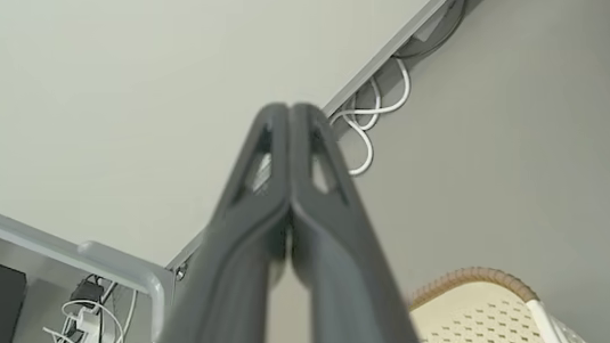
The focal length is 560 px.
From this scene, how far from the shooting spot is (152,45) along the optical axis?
782 millimetres

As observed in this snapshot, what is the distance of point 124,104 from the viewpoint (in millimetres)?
847

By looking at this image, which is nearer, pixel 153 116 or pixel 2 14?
pixel 2 14

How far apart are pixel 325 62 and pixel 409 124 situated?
0.527 ft

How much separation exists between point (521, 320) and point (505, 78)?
0.354 meters

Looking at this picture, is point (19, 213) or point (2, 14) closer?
point (2, 14)

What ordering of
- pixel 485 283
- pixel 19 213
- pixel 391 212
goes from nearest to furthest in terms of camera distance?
pixel 485 283
pixel 391 212
pixel 19 213

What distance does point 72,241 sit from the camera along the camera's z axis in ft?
3.410

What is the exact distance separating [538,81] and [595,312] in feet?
0.947

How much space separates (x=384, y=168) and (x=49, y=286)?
5.244 ft

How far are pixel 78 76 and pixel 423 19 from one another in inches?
20.48

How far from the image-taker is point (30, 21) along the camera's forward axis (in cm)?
73.2

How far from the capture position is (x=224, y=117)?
0.892 metres

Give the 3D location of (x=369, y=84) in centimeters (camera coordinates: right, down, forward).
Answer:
(11.4, -15.4, 97.1)

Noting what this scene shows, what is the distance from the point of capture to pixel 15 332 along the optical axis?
210.4cm

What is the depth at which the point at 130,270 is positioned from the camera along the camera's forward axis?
1091mm

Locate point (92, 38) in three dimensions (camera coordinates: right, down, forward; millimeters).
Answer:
(-300, -188, 762)

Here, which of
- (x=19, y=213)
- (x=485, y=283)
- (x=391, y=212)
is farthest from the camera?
(x=19, y=213)

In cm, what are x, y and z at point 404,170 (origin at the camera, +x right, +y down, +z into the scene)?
(14.4, -0.4, 82.1)

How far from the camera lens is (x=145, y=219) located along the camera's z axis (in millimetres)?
1026

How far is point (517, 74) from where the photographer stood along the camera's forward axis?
0.724 meters

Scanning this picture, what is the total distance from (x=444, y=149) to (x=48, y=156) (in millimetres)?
619

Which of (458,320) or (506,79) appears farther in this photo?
(506,79)
